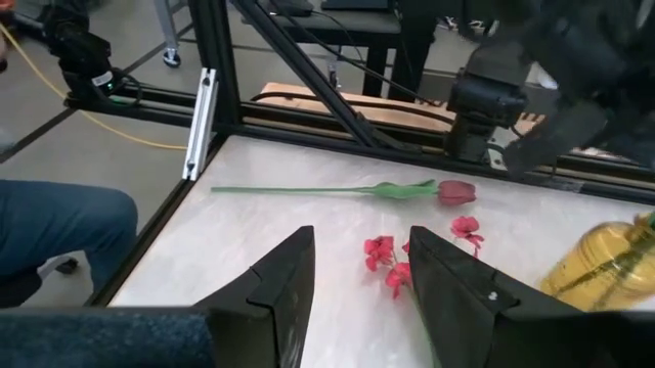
1. Which is farther out, the maroon tulip near (x=456, y=191) or the red-pink spray near (x=387, y=260)?
The maroon tulip
2. What's the minimum gripper opening that fits around the maroon tulip near (x=456, y=191) in cm? No need to be exact.
3 centimetres
3. Checking: how far is the red-pink spray near (x=387, y=260) from the maroon tulip near (x=456, y=191) in cm? No need to be exact.
14 centimetres
4. What's the real length of the maroon tulip near (x=456, y=191), longest dimension in cm? No need to be exact.
5 centimetres
